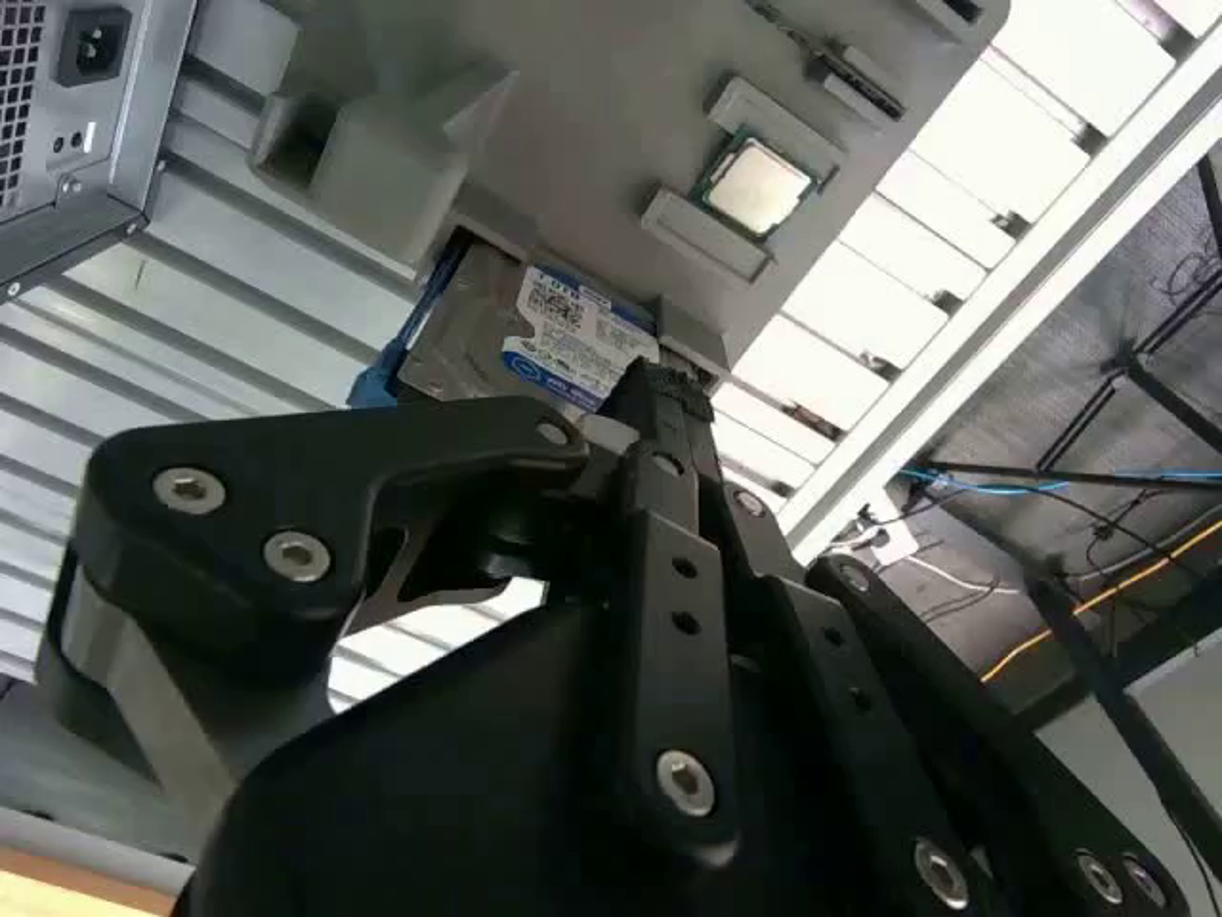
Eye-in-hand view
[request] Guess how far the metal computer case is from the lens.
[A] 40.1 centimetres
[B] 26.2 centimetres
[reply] [B]
